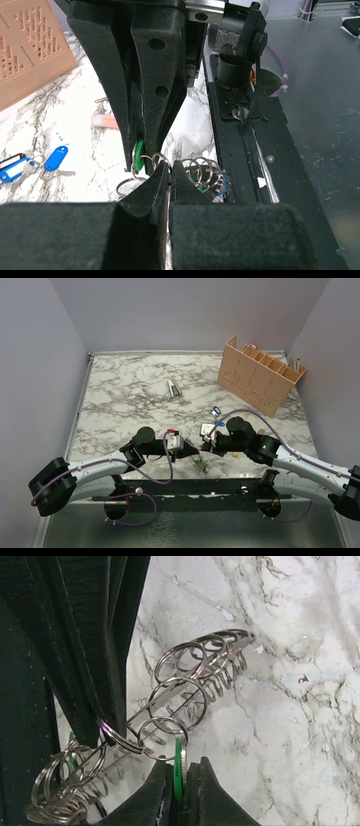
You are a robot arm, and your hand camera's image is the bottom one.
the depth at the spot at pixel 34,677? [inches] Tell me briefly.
The depth of the spot at pixel 34,677 is 11.5 in.
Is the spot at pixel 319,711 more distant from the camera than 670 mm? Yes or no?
No
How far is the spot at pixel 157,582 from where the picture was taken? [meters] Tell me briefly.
The depth of the spot at pixel 157,582 is 0.314 m.
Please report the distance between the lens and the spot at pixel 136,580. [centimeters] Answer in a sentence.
From the viewpoint of this photo, the spot at pixel 136,580 is 13.1 cm away.
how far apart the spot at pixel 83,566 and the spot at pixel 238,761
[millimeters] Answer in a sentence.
The straight-line distance between the spot at pixel 83,566 and the spot at pixel 238,761 is 224 mm.
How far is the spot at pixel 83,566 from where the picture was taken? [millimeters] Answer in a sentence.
Measured from the camera, the spot at pixel 83,566 is 87 mm away.
